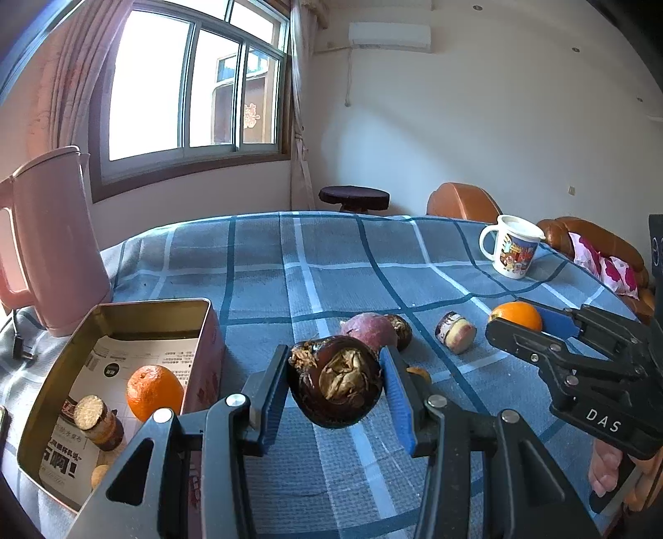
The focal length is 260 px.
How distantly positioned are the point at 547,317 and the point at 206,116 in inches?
71.71

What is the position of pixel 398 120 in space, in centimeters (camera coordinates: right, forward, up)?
(62.9, 203.7, 159.6)

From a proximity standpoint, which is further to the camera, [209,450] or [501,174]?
[501,174]

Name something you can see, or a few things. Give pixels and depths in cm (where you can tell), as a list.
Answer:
- open metal tin (62, 373)
- purple round fruit (369, 331): 18.3 cm
- dark brown water chestnut (336, 381)

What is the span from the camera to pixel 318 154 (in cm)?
239.6

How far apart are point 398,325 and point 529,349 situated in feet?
0.43

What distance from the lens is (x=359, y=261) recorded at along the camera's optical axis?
14.76 inches

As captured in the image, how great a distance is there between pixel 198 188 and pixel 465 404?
1528 mm

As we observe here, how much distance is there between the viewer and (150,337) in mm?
211

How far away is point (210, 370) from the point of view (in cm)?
16.6

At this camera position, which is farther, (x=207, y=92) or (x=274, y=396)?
(x=207, y=92)

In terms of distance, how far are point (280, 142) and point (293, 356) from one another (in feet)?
7.94

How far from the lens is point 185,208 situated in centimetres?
117.6

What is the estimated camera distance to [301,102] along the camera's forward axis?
1.89 meters

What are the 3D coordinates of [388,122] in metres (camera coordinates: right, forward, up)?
(0.536, 2.072, 1.593)

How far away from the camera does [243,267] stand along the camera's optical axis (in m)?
0.33

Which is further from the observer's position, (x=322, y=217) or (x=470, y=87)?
(x=470, y=87)

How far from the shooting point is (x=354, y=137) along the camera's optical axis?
7.317 ft
